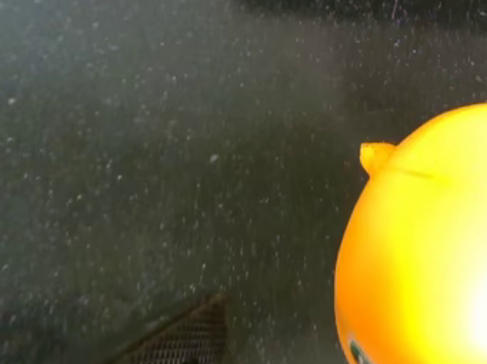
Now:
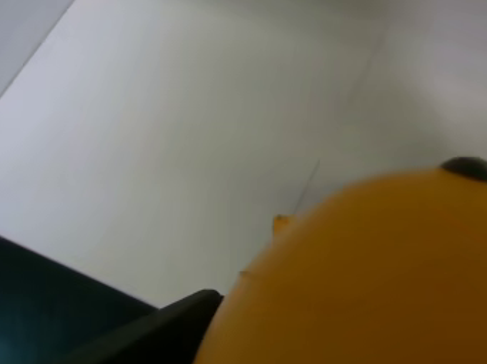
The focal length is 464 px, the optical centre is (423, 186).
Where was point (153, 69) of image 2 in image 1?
out of view
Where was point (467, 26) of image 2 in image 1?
out of view
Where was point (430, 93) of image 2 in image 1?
out of view
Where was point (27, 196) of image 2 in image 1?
out of view
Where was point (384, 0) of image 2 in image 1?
out of view
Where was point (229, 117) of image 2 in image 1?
out of view
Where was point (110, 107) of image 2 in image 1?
out of view
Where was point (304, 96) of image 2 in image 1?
out of view
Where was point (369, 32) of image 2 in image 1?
out of view
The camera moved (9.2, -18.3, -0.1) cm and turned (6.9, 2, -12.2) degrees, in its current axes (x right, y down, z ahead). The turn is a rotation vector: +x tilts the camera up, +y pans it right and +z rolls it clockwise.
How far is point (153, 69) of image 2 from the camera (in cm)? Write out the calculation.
In image 1: out of view, so can't triangulate
Depth by eye: about 21.8 cm
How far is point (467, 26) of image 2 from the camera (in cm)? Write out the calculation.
In image 1: out of view, so can't triangulate
Depth by eye: about 21.5 cm
